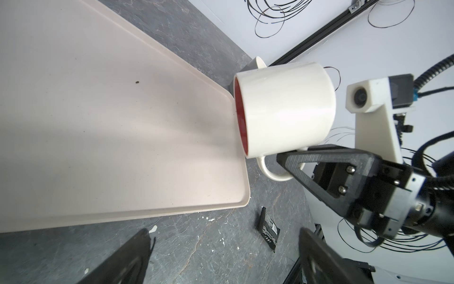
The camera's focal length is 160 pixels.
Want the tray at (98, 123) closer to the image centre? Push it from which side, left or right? Left.
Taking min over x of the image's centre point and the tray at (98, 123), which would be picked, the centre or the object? The object.
